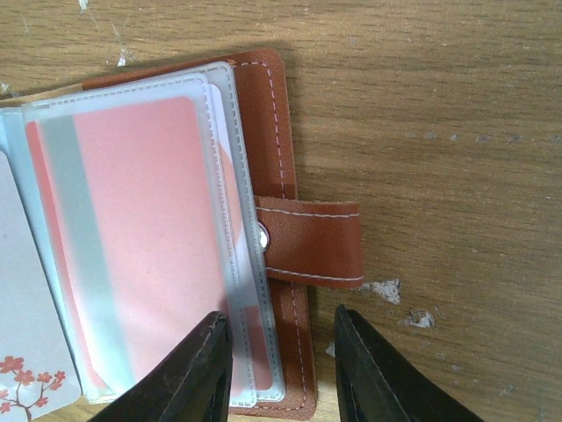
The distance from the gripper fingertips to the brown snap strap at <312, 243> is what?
2.8 centimeters
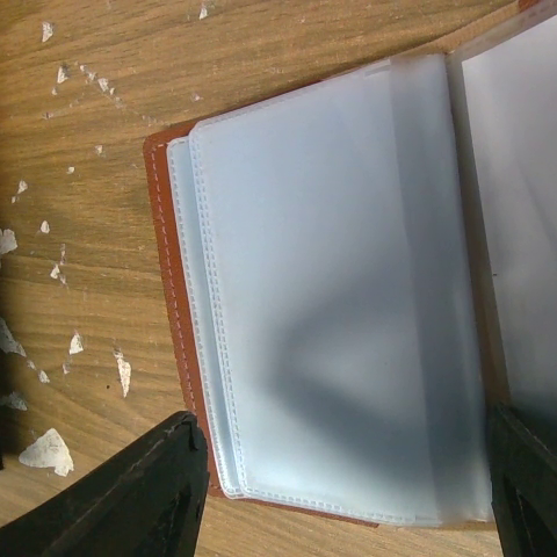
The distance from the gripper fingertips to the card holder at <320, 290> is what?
3.1 centimeters
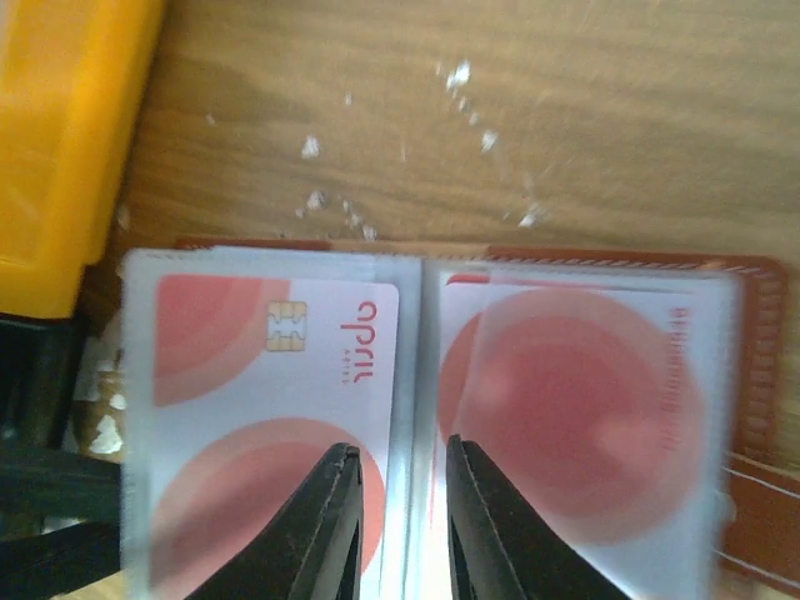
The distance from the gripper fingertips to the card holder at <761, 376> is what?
7.3 centimeters
